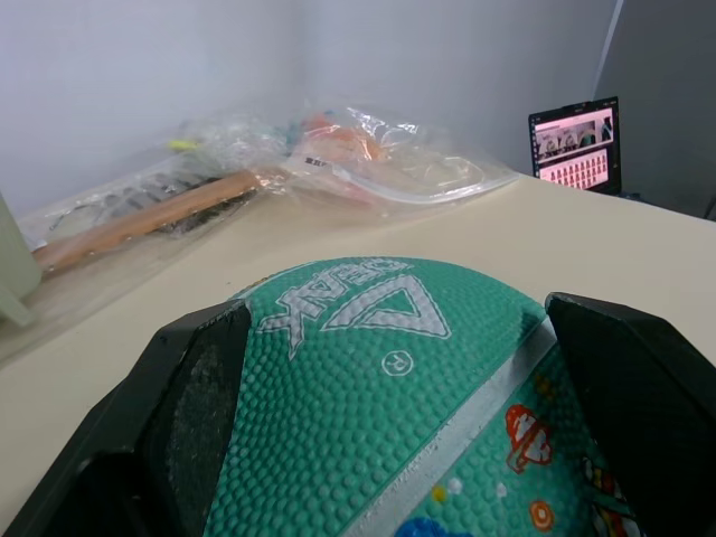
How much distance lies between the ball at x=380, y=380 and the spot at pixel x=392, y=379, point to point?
0.2 centimetres

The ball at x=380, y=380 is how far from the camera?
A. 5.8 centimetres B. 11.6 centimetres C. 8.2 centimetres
C. 8.2 centimetres

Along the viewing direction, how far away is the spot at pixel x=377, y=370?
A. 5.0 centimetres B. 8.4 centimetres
B. 8.4 centimetres

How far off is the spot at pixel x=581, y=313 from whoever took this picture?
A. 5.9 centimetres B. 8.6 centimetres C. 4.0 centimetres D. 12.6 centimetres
B. 8.6 centimetres

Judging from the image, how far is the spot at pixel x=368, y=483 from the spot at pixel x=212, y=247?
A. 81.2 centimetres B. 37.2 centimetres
B. 37.2 centimetres

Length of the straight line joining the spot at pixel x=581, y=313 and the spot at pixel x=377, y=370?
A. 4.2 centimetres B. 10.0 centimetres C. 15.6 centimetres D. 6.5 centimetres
A. 4.2 centimetres

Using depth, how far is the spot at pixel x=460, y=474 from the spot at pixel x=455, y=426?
0.8 centimetres

